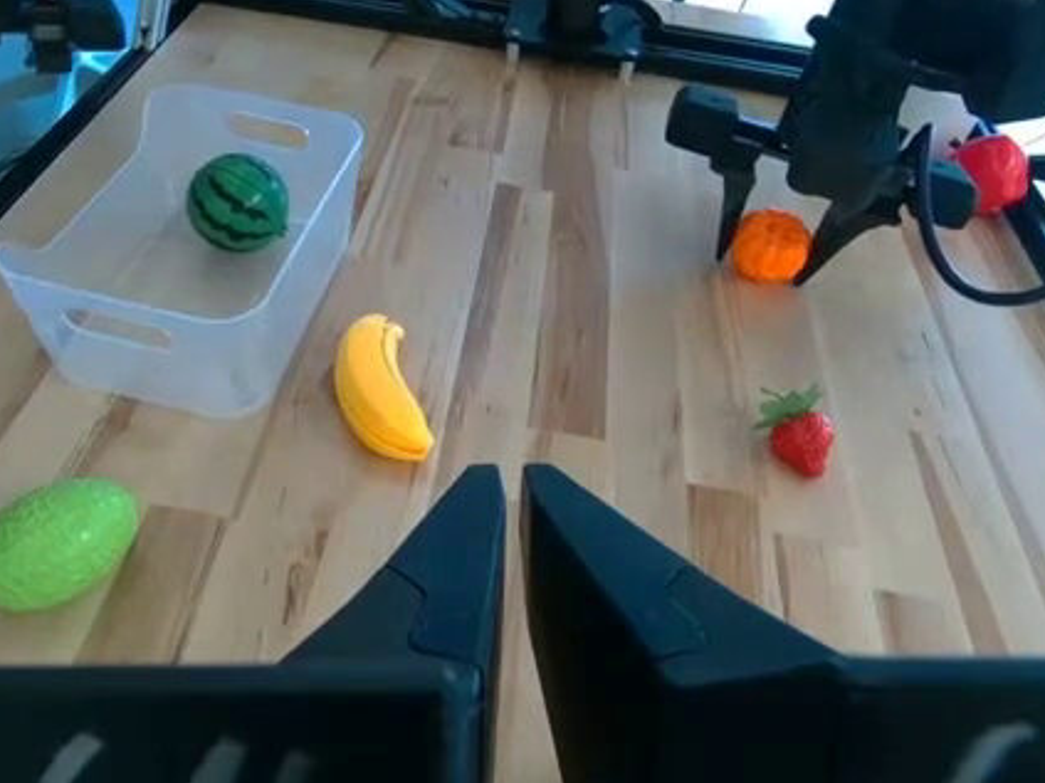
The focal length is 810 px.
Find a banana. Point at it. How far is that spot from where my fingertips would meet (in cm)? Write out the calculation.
Where the fingertips would meet: at (513, 498), depth ≈ 10.9 cm
Banana: at (381, 408), depth ≈ 41.0 cm
Forward = object depth - fingertip depth = 41.0 - 10.9 = 30.1 cm
Right of the fingertips ≈ -3.8 cm
Down from the fingertips ≈ 0.6 cm
Straight-line distance = √(forward² + right² + down²) = √(30.1² + (-3.8)² + 0.6²) = 30.3 cm
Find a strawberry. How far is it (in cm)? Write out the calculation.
Pixel: (799, 423)
Edges: (792, 393), (799, 469)
Size in pixels = √((799 - 792)² + (469 - 393)²) = 76 px
Physical size ≈ 4.2 cm
Depth = focal length × physical size / size in pixels = 810 × 4.2 / 76 = 44.8 cm
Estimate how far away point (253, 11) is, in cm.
75.5
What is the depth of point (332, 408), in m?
0.439
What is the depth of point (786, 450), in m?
0.437
